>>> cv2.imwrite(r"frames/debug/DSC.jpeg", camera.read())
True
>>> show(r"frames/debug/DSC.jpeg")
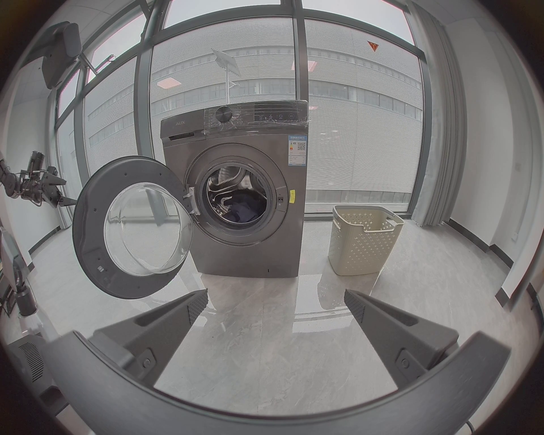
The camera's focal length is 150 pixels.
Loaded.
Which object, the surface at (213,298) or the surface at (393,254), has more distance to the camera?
As for the surface at (213,298) and the surface at (393,254), the farther away is the surface at (393,254).
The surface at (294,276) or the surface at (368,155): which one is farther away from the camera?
As for the surface at (294,276) and the surface at (368,155), the farther away is the surface at (368,155).
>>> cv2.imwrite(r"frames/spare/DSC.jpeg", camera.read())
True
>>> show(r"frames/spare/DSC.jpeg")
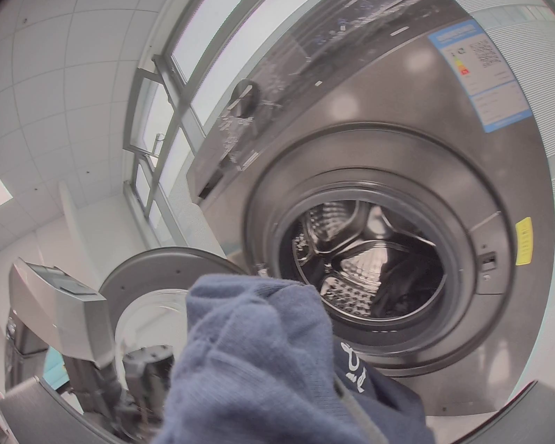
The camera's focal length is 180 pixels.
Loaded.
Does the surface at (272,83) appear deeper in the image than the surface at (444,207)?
yes
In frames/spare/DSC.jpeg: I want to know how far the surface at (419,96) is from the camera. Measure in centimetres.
The surface at (419,96) sits 12.6 centimeters from the camera.
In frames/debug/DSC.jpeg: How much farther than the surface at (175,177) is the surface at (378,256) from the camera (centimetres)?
From the viewpoint, the surface at (378,256) is farther than the surface at (175,177) by approximately 20.7 centimeters.
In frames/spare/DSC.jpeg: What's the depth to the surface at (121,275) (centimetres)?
The z-distance from the camera to the surface at (121,275) is 28.6 centimeters.
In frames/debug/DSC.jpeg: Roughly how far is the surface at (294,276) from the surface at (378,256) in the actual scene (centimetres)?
In the real scene, the surface at (294,276) and the surface at (378,256) are separated by 48.8 centimeters, point to point.
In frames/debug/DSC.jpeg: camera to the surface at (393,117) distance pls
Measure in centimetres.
In camera coordinates, the surface at (393,117) has a depth of 97.0 centimeters.
